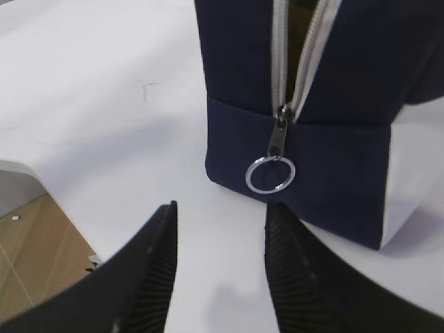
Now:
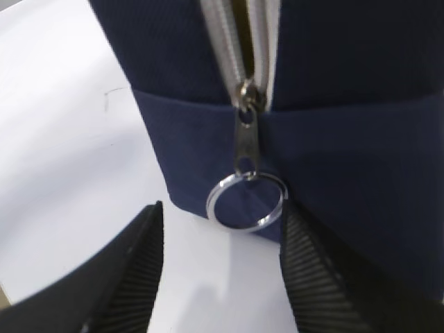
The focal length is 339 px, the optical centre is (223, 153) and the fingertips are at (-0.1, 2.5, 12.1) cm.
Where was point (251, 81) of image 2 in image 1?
[288, 104]
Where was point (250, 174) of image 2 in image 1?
[276, 157]
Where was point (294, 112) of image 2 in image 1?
[310, 124]
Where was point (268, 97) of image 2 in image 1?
[296, 114]
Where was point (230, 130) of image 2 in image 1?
[269, 130]
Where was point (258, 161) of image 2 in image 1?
[283, 151]
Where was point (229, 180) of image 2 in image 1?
[262, 159]
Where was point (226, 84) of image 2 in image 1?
[272, 104]
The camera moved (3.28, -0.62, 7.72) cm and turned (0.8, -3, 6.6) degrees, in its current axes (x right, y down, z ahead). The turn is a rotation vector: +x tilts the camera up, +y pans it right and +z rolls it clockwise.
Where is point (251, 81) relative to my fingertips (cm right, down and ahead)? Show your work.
Match in image 1: (288, 104)
Lens distortion: small
With the camera's turn undone = (288, 104) rotated by (-0.8, 3, -6.6) degrees = (301, 100)
Shift in x = 301 - 251 = 50 px
Pixels from centre = 301 - 223 = 78 px
Depth = (focal length × move right - pixels from centre × move ahead) / shift = (339 × 3.28 - 78 × 7.72) / 50 = (1111.92 - 602.16) / 50 = 509.76 / 50 = 10.2 cm
Right of the camera = (x - centre x) × depth / focal length = (251 - 223) × 10.2 / 339 = 0.8 cm
Down from the camera = (y - centre y) × depth / focal length = (81 - 153) × 10.2 / 339 = -2.2 cm
Offset = (right, down, depth) - fingertips = (0.8, -2.2, 10.2) - (-0.1, 2.5, 12.1) = (0.9, -4.7, -1.9) cm
Between the fingers? no
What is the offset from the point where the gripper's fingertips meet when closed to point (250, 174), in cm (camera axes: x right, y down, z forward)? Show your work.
Match in image 1: (276, 157)
Lens distortion: small
With the camera's turn undone = (276, 157) rotated by (-0.8, 3, -6.6) degrees = (295, 155)
Shift in x = 295 - 250 = 45 px
Pixels from centre = 295 - 223 = 72 px
Depth = (focal length × move right - pixels from centre × move ahead) / shift = (339 × 3.28 - 72 × 7.72) / 45 = (1111.92 - 555.84) / 45 = 556.08 / 45 = 12.4 cm
Right of the camera = (x - centre x) × depth / focal length = (250 - 223) × 12.4 / 339 = 1.0 cm
Down from the camera = (y - centre y) × depth / focal length = (174 - 153) × 12.4 / 339 = 0.8 cm
Offset = (right, down, depth) - fingertips = (1.0, 0.8, 12.4) - (-0.1, 2.5, 12.1) = (1.1, -1.7, 0.3) cm
Between the fingers? maybe
